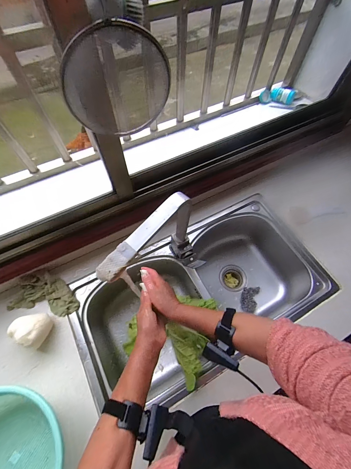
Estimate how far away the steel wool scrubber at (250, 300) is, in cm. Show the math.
Edges: (251, 287), (247, 312)
Real size ≈ 9.9 cm
Size in pixels = √((251 − 247)² + (312 − 287)²) = 25 px
Focal length ≈ 220 px
Distance from the camera = focal length × real size / size in pixels = 220 × 9.9 / 25 = 87.1 cm
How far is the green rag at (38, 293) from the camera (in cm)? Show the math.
Edges: (11, 300), (79, 308)
Real size ≈ 20.0 cm
Size in pixels = √((79 − 11)² + (308 − 300)²) = 68 px
Distance from the camera = focal length × real size / size in pixels = 220 × 20.0 / 68 = 64.7 cm
